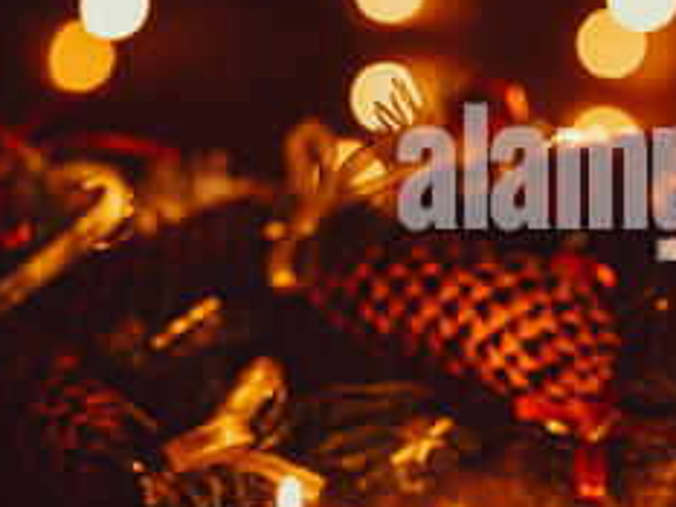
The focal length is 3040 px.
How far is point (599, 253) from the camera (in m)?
0.964
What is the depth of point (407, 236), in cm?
95.0
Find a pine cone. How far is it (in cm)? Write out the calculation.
Pixel: (480, 323)
Edge pixels: (326, 267), (610, 369)
Size in pixels = √((610 − 326)² + (369 − 267)²) = 302 px
Physical size ≈ 9.2 cm
Distance = focal length × physical size / size in pixels = 3040 × 9.2 / 302 = 92.6 cm
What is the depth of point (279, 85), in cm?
128.4
